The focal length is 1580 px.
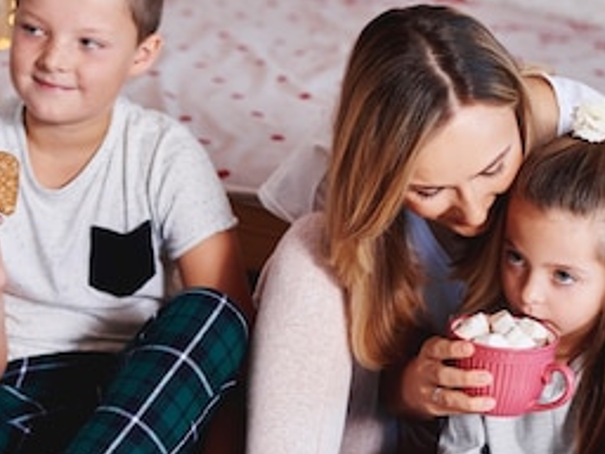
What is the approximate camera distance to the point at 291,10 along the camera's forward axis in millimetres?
3445

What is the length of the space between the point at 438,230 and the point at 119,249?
0.41m

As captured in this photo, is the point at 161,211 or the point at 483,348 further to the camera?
the point at 161,211

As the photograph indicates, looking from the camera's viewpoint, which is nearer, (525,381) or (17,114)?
(525,381)

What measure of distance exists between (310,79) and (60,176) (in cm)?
96

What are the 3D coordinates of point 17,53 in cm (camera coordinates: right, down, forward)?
(-35, -22, 195)

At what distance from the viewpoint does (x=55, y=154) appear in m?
2.06

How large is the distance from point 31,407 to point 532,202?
2.29 feet

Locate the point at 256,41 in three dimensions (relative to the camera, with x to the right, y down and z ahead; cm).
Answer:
(-9, -37, 318)

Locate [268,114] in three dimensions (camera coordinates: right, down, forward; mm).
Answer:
(-60, -192, 2729)

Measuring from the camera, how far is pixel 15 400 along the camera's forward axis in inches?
79.7

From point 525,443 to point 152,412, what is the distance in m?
0.45

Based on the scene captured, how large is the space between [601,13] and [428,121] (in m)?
1.77

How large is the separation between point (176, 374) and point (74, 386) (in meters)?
0.22

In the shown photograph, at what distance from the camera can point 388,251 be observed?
1.95 metres

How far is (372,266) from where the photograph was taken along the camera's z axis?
6.29 feet

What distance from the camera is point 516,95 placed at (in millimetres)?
1880

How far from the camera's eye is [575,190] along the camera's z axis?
179 centimetres

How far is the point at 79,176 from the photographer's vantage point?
2.05 metres

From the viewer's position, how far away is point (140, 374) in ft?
6.24
